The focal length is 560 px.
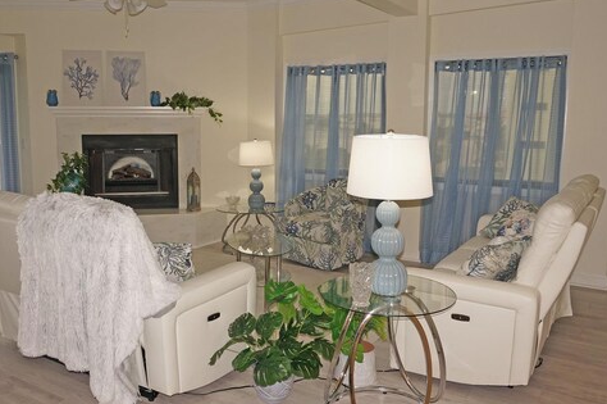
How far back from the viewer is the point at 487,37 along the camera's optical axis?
5402mm

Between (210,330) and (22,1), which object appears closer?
(210,330)

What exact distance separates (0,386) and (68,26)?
4.59 m

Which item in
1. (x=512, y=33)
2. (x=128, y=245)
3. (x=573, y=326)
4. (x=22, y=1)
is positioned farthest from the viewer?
(x=22, y=1)

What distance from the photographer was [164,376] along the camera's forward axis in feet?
9.66

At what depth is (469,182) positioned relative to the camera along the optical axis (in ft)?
18.4

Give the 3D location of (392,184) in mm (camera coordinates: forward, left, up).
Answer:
(2614, -410, 84)

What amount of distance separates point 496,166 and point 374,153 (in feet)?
10.5

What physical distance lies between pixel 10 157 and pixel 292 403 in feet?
16.6

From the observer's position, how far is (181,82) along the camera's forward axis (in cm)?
676

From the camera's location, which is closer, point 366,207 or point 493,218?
point 493,218

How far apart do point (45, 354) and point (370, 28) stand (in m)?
4.49

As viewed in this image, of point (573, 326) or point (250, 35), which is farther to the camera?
point (250, 35)

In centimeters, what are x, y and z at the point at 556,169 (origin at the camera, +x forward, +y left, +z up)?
(518, -229, 29)

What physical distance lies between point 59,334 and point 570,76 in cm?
453

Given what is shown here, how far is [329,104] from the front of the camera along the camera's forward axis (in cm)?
639

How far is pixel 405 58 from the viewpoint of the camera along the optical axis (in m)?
5.69

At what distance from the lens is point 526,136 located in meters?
5.27

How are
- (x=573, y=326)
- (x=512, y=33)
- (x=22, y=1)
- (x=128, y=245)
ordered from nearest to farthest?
(x=128, y=245), (x=573, y=326), (x=512, y=33), (x=22, y=1)

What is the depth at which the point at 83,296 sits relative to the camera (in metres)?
3.01

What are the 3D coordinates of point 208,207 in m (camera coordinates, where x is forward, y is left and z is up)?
(6.91, 1.18, -0.06)

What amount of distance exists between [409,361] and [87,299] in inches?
73.4

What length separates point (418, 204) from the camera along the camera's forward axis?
586 centimetres
